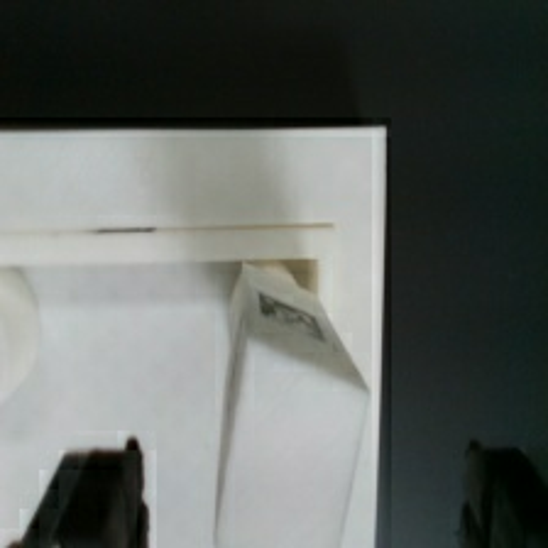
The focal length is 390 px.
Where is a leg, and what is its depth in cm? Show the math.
Location: (299, 392)
Opposite edges: (226, 404), (365, 415)
Size in pixels = √((365 - 226)² + (415 - 404)²) = 139 px
Actual size ≈ 3.2 cm
Distance = focal length × actual size / size in pixels = 390 × 3.2 / 139 = 9.0 cm
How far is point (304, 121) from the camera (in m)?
0.17
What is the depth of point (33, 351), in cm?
15.8
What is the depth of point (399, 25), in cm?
17.2
